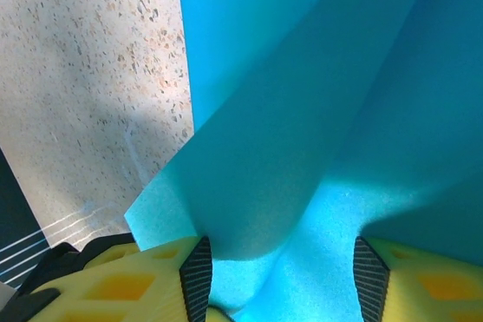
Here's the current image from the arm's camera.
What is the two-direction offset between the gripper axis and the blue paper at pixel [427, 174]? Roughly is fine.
29 mm right, 33 mm up.
